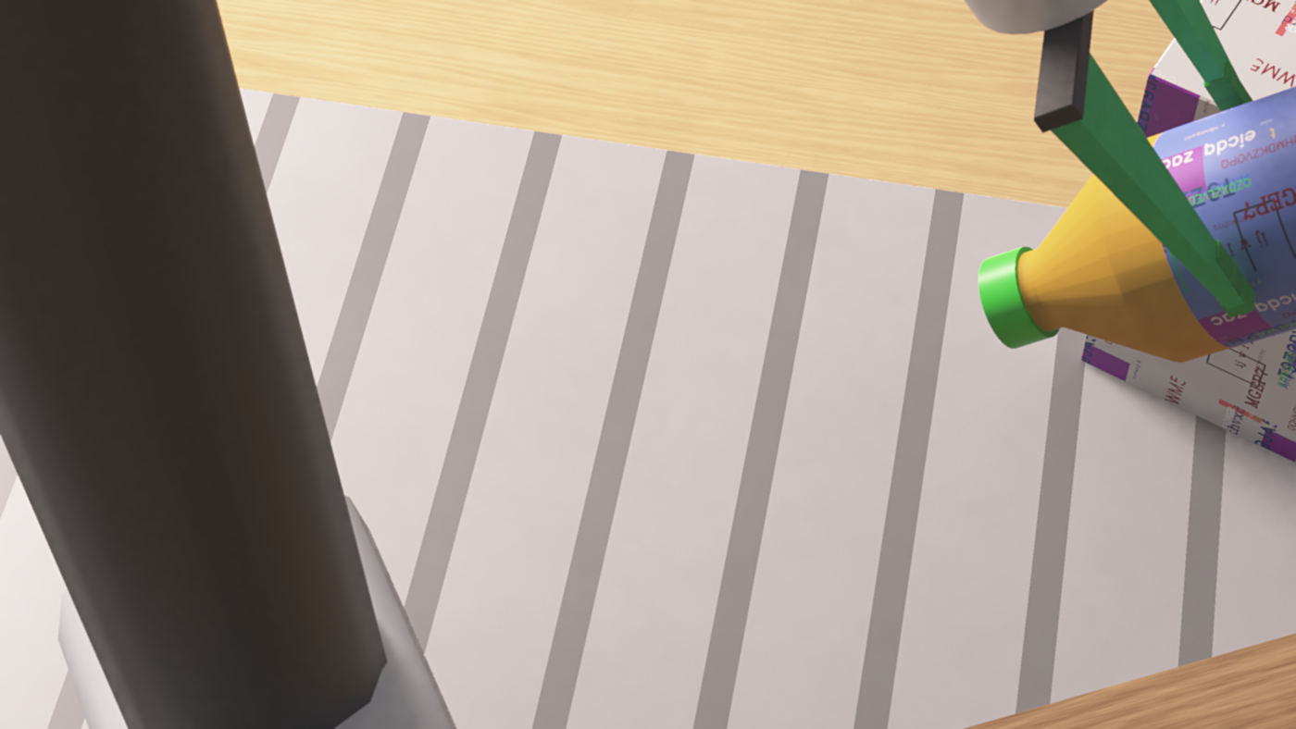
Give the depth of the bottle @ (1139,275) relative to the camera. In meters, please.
About 0.806 metres.
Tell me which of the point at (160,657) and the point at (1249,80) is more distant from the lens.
The point at (1249,80).
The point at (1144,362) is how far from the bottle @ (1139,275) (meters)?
About 0.244 metres.
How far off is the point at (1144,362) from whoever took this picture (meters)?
About 1.044 metres.
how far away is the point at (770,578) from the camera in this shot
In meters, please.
About 1.002 metres.
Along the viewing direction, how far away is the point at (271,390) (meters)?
About 0.641 metres.
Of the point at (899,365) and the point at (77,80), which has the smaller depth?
The point at (77,80).
